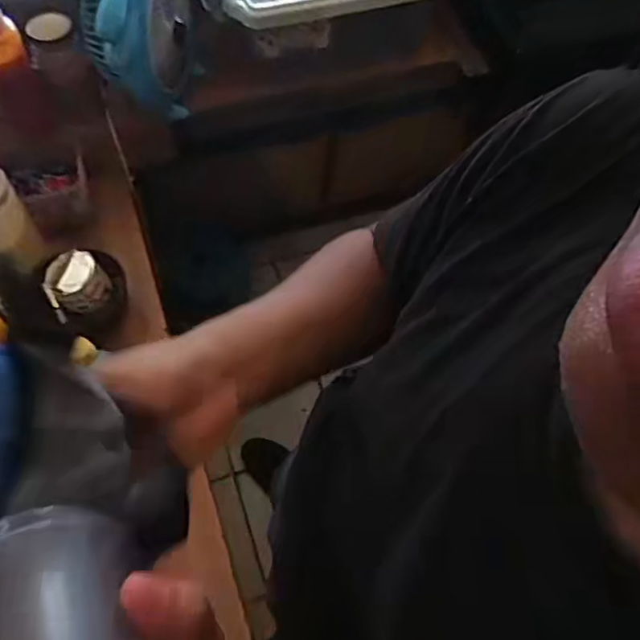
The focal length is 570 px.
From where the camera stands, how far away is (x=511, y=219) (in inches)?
11.04

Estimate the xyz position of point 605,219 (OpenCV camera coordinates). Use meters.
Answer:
(0.121, -0.043, 0.244)

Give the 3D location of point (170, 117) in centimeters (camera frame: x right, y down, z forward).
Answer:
(-25.9, -35.1, 99.4)

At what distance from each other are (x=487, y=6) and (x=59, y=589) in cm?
111.0

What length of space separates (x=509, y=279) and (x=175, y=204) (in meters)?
1.429

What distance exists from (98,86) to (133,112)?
0.226 feet

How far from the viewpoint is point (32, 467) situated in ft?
0.784

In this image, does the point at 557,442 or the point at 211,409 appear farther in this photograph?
the point at 211,409

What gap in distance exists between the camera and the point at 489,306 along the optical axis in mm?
270

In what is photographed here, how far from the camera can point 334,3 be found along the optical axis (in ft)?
2.985

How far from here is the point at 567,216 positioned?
0.259 metres

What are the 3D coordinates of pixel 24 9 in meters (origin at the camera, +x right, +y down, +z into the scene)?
(-0.471, -0.495, 0.912)

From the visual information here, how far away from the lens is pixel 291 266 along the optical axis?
5.862 feet

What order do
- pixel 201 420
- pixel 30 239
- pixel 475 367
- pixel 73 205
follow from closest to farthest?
pixel 475 367 → pixel 201 420 → pixel 30 239 → pixel 73 205

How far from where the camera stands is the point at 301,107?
1.089 metres

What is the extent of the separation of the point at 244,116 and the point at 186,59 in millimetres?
177

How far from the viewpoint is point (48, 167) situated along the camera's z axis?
957 mm

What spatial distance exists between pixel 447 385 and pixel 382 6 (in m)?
0.860

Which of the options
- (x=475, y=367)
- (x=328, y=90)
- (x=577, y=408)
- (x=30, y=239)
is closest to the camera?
(x=577, y=408)

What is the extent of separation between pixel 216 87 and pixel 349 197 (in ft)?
2.683

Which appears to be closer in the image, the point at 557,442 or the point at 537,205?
the point at 557,442

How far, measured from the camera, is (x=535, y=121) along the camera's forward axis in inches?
11.52

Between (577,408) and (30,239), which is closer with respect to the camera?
(577,408)
